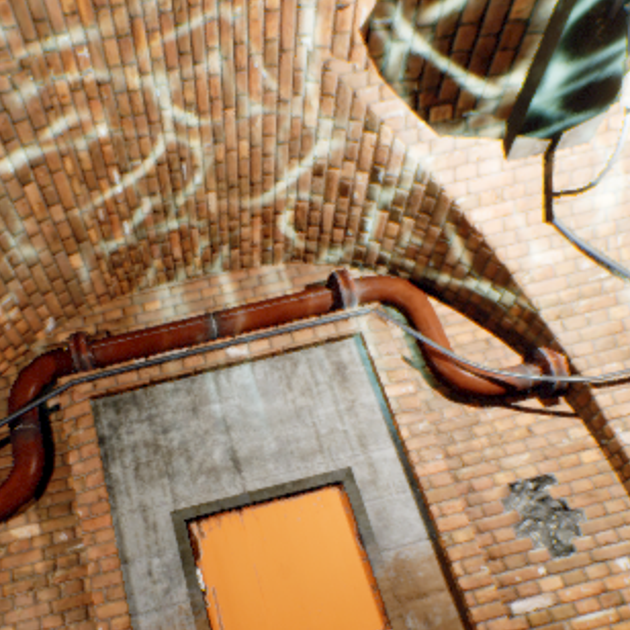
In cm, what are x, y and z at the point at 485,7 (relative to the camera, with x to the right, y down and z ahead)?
(83, -151, 389)

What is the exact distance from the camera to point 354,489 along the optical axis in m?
4.28

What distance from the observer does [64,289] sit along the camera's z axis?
4689 millimetres

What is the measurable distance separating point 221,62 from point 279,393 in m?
2.10

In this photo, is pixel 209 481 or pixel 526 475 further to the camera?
pixel 526 475

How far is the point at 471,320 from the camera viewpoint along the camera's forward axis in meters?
5.24

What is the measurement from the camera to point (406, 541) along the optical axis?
4.15 meters

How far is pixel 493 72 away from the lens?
4.22 m

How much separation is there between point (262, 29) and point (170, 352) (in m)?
2.10

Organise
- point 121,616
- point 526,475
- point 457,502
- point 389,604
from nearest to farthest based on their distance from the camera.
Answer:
point 121,616
point 389,604
point 457,502
point 526,475

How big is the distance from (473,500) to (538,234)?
1810 millimetres

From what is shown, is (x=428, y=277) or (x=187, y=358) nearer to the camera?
(x=187, y=358)

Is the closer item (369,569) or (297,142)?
(369,569)

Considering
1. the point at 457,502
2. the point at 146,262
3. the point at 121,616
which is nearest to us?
the point at 121,616

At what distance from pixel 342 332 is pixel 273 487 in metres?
1.28

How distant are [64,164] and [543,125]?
9.40 ft

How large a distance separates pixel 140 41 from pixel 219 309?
2.05 metres

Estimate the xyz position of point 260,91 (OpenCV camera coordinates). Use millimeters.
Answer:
(-346, -1234, 4061)

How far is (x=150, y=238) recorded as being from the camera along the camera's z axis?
474 cm

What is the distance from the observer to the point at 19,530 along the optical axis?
4023mm

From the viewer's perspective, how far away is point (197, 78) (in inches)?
153

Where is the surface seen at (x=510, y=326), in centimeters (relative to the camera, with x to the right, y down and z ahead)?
(137, 14, 505)

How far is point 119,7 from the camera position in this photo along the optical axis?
11.2 ft
